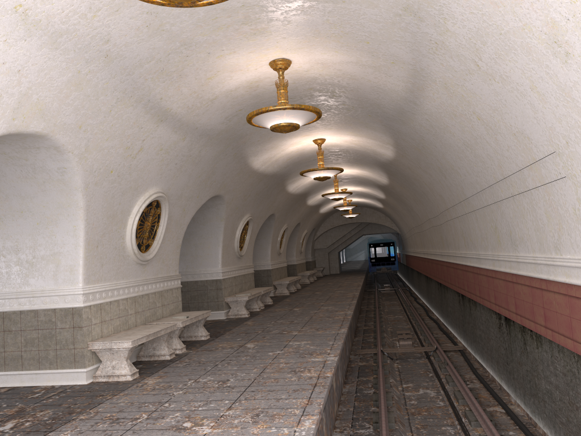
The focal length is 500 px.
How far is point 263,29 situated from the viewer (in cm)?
572

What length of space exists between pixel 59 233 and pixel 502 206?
19.2 ft

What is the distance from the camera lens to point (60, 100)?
504 centimetres

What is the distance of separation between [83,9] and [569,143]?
4251 mm

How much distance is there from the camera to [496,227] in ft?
24.2

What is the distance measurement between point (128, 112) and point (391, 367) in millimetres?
7475

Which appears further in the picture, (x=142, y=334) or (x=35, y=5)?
(x=142, y=334)

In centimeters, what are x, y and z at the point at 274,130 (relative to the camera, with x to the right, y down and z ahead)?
(-21, -116, 668)

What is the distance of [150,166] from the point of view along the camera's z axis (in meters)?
7.51

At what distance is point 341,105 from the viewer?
8.73 metres

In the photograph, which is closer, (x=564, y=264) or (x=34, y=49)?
(x=34, y=49)

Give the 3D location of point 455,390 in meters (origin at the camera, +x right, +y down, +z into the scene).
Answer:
(2.67, 2.80, 8.15)

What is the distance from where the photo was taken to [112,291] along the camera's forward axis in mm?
7200

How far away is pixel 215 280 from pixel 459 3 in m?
9.53

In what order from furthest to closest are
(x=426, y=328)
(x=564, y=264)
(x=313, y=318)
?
(x=426, y=328) → (x=313, y=318) → (x=564, y=264)

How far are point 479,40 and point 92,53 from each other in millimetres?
3589

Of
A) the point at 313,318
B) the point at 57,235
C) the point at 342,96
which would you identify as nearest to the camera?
the point at 57,235

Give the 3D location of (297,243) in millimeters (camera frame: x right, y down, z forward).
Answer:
(345, 1257, 24496)

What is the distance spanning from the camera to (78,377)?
21.0 ft

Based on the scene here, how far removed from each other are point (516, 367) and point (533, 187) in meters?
3.43

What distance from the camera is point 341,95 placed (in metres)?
8.13

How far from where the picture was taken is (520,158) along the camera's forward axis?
17.6ft

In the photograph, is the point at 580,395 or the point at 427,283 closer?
the point at 580,395
